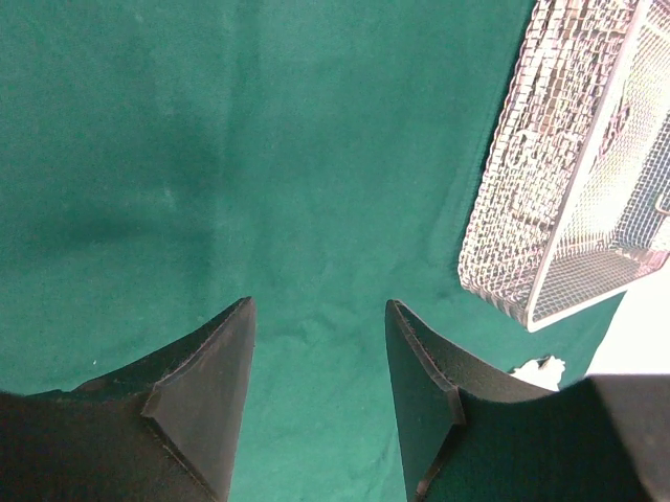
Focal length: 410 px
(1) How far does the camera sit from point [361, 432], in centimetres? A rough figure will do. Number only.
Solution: 33
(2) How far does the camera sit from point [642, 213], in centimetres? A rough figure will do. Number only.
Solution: 49
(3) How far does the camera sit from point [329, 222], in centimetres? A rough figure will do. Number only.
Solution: 22
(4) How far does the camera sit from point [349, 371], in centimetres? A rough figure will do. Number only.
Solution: 29
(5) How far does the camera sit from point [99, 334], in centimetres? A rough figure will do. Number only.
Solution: 17
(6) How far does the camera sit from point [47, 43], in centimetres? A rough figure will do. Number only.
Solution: 12
